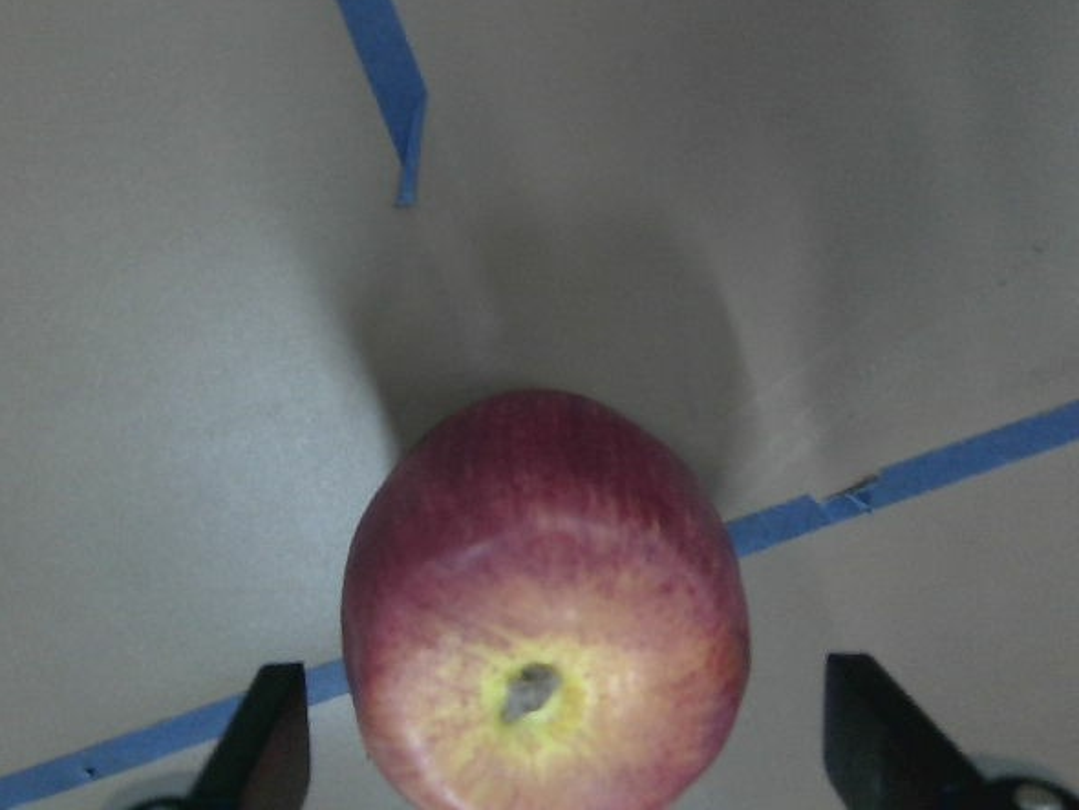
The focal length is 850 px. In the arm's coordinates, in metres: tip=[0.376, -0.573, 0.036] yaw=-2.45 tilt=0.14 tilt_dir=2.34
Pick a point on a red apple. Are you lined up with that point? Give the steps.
Red apple: at (549, 628)
Where the gripper would land: (560, 677)
Offset right in the image ≈ -0.004 m
Offset up in the image ≈ 0.025 m
Image right, in the arm's axes = (cos(yaw), sin(yaw)) = (cos(-2.45), sin(-2.45)) = (-0.770, -0.638)
Image up, in the arm's axes = (-sin(yaw), cos(yaw)) = (0.638, -0.770)
Move = offset right · image right + offset up · image up = -0.004 · (-0.770, -0.638) + 0.025 · (0.638, -0.770) = (0.019, -0.017) m
New position = tip + move = (0.376, -0.573) + (0.019, -0.017) = (0.395, -0.590) m
Length of the move = √(0.019² + (-0.017)²) = 0.025 m
Lined up (within 0.02 m)? 0.025 ≥ 0.02, so no
